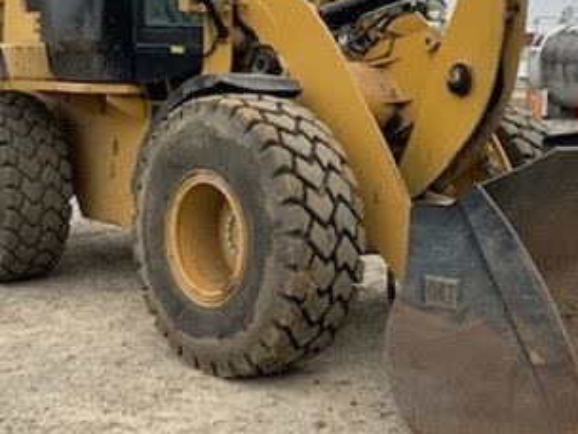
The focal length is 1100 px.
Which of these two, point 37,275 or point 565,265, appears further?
point 37,275

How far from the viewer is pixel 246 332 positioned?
4.58 m

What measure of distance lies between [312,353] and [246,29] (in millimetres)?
1685

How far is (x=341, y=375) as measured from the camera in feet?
16.0

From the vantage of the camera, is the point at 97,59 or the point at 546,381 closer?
the point at 546,381

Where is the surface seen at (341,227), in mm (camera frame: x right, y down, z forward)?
(209, 41, 4371)

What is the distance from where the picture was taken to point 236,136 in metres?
4.57

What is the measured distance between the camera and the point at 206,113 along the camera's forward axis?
4.76 metres

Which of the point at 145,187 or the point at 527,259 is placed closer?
the point at 527,259

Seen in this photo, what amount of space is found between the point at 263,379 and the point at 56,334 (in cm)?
139

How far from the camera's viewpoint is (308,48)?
493 centimetres

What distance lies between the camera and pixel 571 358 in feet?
10.8

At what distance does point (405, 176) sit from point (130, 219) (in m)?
2.02

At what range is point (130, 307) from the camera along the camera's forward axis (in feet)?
20.3

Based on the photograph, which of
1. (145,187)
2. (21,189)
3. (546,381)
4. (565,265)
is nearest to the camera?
(546,381)

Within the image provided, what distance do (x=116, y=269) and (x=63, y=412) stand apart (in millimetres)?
2796

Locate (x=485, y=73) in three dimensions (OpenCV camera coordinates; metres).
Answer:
(0.81, -0.59, 4.47)

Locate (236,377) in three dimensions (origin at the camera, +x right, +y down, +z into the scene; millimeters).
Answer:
(-219, 679, 4722)

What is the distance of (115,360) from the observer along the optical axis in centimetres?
517

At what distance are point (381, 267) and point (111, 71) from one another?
2.34m

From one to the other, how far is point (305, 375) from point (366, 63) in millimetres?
1564

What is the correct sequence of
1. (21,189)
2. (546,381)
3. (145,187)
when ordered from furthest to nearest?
(21,189)
(145,187)
(546,381)

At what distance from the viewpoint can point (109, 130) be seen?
21.2ft
